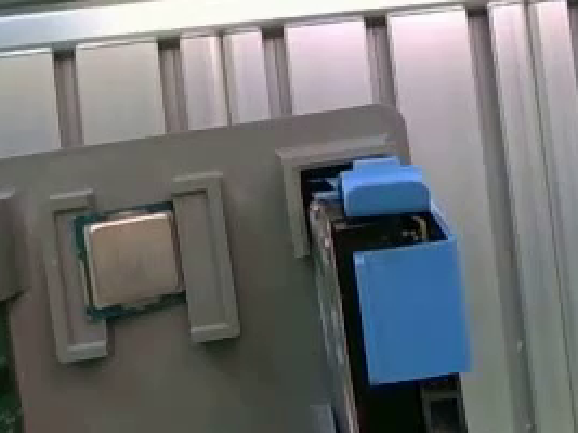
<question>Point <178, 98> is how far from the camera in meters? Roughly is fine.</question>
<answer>approx. 0.32 metres</answer>
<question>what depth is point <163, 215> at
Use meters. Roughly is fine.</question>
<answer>approx. 0.31 metres</answer>
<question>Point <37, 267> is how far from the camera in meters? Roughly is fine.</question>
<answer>approx. 0.32 metres</answer>
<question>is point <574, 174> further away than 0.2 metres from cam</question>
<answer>yes</answer>
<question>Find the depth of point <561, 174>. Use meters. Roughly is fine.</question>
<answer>approx. 0.32 metres</answer>
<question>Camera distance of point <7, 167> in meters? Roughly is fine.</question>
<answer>approx. 0.32 metres</answer>
